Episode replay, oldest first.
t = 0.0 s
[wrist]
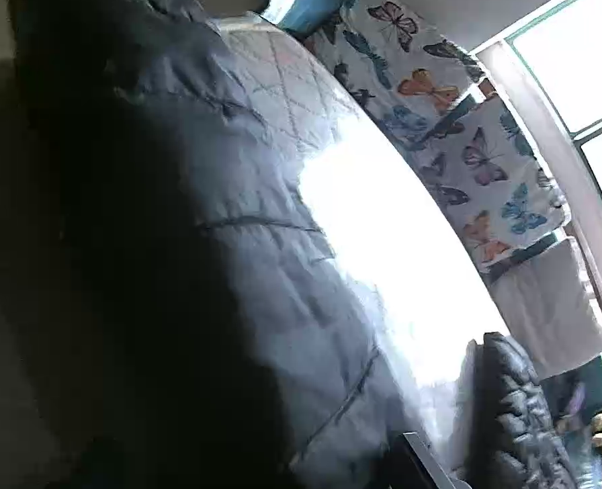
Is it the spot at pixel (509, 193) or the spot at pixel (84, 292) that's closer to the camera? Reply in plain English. For the spot at pixel (509, 193) versus the spot at pixel (84, 292), closer to the camera is the spot at pixel (84, 292).
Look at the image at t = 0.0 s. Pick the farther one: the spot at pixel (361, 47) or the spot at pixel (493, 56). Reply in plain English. Of the pair the spot at pixel (361, 47) and the spot at pixel (493, 56), the one farther out is the spot at pixel (493, 56).
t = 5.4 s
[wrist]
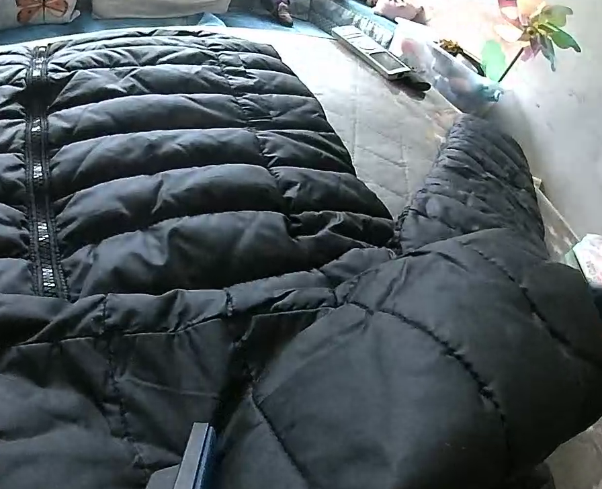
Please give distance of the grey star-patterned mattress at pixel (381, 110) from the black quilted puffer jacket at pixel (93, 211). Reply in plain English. The 3D distance between the grey star-patterned mattress at pixel (381, 110) and the black quilted puffer jacket at pixel (93, 211) comes to 1.4 ft.
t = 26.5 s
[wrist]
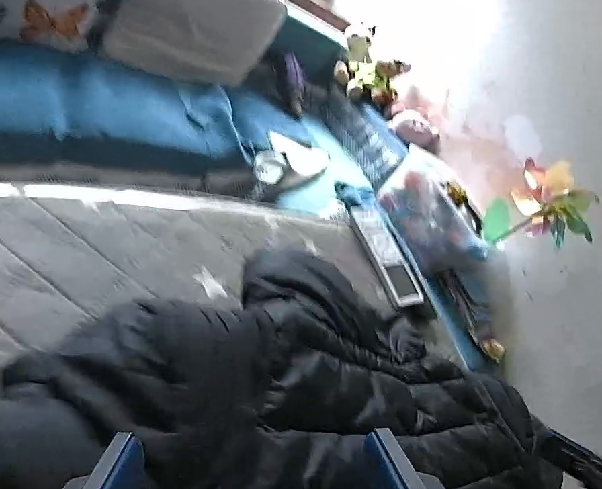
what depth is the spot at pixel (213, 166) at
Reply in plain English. From where the picture was taken, the spot at pixel (213, 166) is about 4.2 ft away.
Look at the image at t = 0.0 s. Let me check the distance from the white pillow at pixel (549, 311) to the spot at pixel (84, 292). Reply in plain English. The distance separating the white pillow at pixel (549, 311) and the spot at pixel (84, 292) is roughly 6.7 ft.
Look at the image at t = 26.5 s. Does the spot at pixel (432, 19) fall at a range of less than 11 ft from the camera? yes
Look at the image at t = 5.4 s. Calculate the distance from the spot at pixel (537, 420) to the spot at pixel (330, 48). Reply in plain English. Taking depth into account, the spot at pixel (537, 420) and the spot at pixel (330, 48) are 2.3 ft apart.
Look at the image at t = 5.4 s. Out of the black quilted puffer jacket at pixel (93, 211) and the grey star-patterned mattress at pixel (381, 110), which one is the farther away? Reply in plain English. Of the black quilted puffer jacket at pixel (93, 211) and the grey star-patterned mattress at pixel (381, 110), the one with the larger depth is the grey star-patterned mattress.
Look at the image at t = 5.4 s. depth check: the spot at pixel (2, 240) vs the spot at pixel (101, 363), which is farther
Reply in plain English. Of the spot at pixel (2, 240) and the spot at pixel (101, 363), the one sitting further away is the spot at pixel (2, 240).
